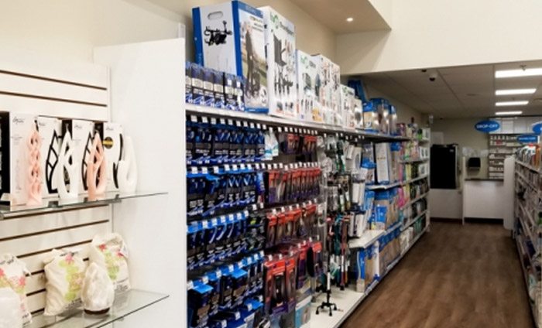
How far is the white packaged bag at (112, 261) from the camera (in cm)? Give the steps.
Opposite edges: (112, 232), (117, 291)
Physical size ≈ 28.0 cm
Size in the image = √((117 - 112)² + (291 - 232)²) = 59 px
Focal length ≈ 460 px
Distance = focal length · physical size / size in the image = 460 · 28.0 / 59 = 218.3 cm
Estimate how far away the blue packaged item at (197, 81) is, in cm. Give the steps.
Opposite edges: (197, 64), (198, 104)
Physical size ≈ 20.6 cm
Size in the image = √((198 - 197)² + (104 - 64)²) = 40 px
Distance = focal length · physical size / size in the image = 460 · 20.6 / 40 = 236.9 cm
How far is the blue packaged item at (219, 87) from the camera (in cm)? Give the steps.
Opposite edges: (218, 71), (219, 107)
Physical size ≈ 20.3 cm
Size in the image = √((219 - 218)² + (107 - 71)²) = 36 px
Distance = focal length · physical size / size in the image = 460 · 20.3 / 36 = 259.4 cm
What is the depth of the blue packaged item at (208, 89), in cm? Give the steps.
Opposite edges: (207, 68), (209, 106)
Physical size ≈ 20.1 cm
Size in the image = √((209 - 207)² + (106 - 68)²) = 38 px
Distance = focal length · physical size / size in the image = 460 · 20.1 / 38 = 243.3 cm
